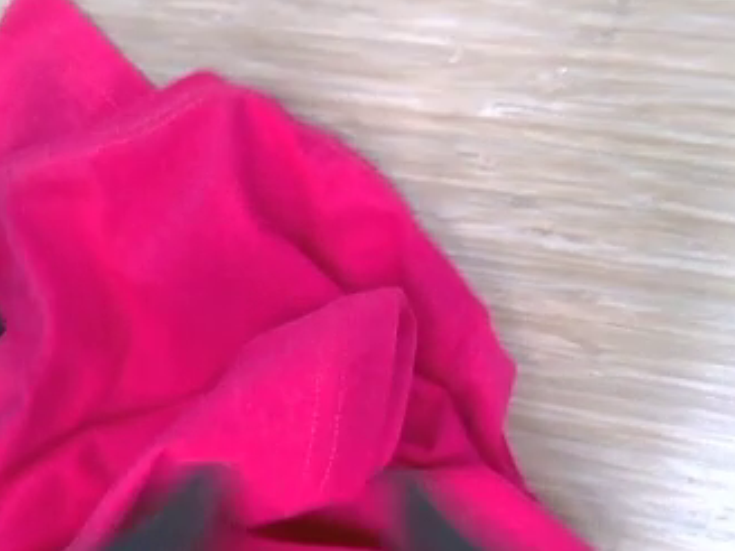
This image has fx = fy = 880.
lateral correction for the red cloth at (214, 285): left
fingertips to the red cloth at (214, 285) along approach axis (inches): 5.1
